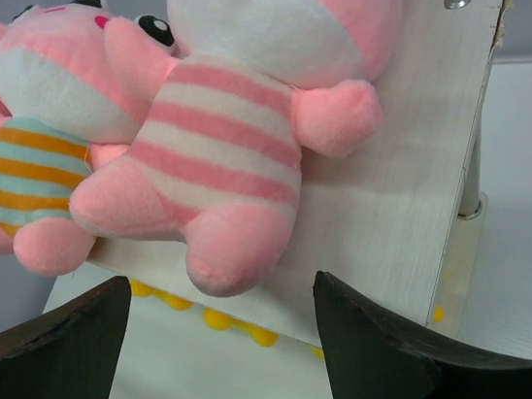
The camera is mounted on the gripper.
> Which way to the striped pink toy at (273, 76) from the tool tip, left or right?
Right.
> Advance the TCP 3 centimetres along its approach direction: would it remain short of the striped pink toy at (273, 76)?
Yes.
